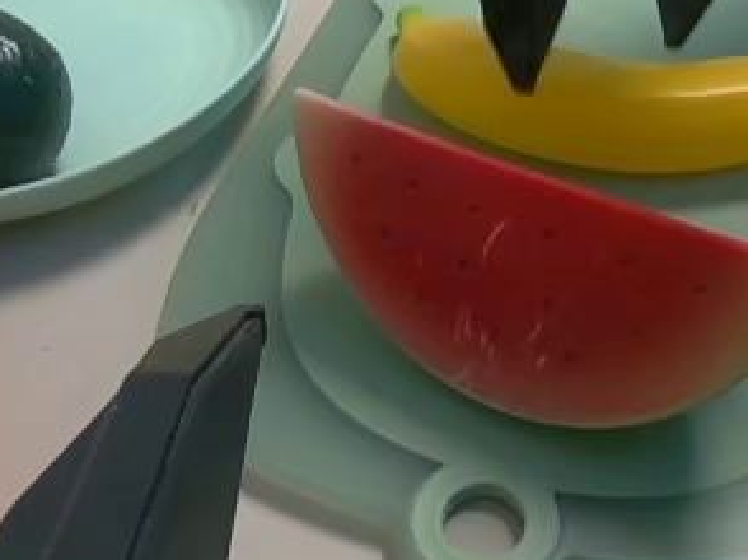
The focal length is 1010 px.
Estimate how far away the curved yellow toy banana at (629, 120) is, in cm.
29.8
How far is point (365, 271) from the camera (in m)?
0.239
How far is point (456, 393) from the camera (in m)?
0.246
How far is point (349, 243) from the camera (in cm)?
23.9
